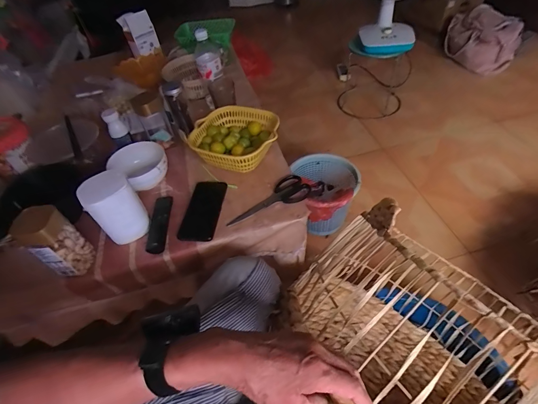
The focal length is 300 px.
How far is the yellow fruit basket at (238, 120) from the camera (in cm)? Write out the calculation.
Opposite edges: (185, 139), (277, 139)
Physical span parallel to the image plane ~ 23.1 cm
Apparent span = 277 - 185 = 92 px
Depth = focal length * physical span / apparent span = 300 * 23.1 / 92 = 75.3 cm
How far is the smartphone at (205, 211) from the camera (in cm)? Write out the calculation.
Opposite edges: (213, 181), (193, 241)
Physical span parallel to the image plane ~ 13.8 cm
Apparent span = sqrt((213 - 193)**2 + (241 - 181)**2) = 63 px
Depth = focal length * physical span / apparent span = 300 * 13.8 / 63 = 65.7 cm
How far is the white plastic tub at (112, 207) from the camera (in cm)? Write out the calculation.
Opposite edges: (91, 176), (135, 241)
Physical span parallel to the image plane ~ 15.8 cm
Apparent span = sqrt((135 - 91)**2 + (241 - 176)**2) = 78 px
Depth = focal length * physical span / apparent span = 300 * 15.8 / 78 = 60.8 cm
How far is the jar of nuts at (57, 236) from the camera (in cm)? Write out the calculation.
Opposite edges: (20, 213), (91, 266)
Physical span parallel to the image plane ~ 16.1 cm
Apparent span = sqrt((91 - 20)**2 + (266 - 213)**2) = 89 px
Depth = focal length * physical span / apparent span = 300 * 16.1 / 89 = 54.3 cm
